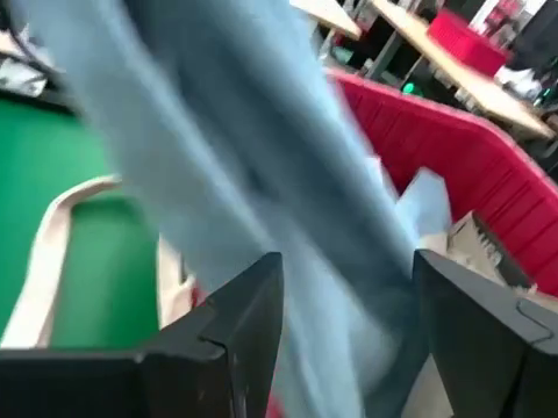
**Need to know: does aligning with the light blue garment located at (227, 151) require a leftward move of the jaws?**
Yep.

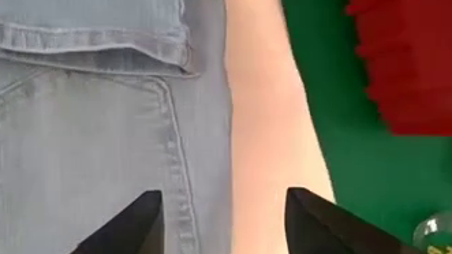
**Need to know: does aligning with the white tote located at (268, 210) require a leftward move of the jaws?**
Nope.

